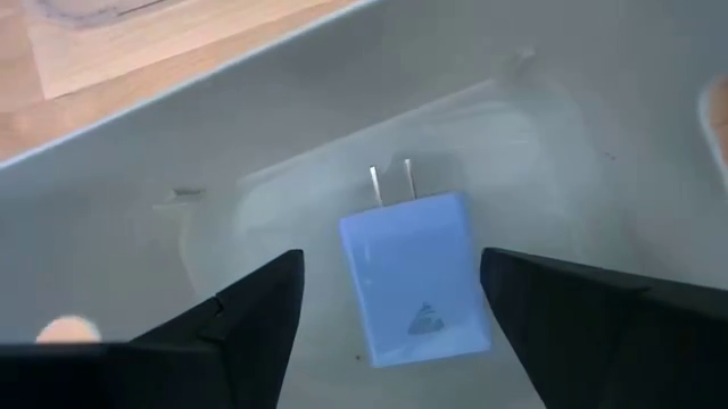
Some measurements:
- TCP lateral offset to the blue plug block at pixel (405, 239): Right by 0.4 centimeters.
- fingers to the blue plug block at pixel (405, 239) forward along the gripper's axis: 1.8 centimeters.
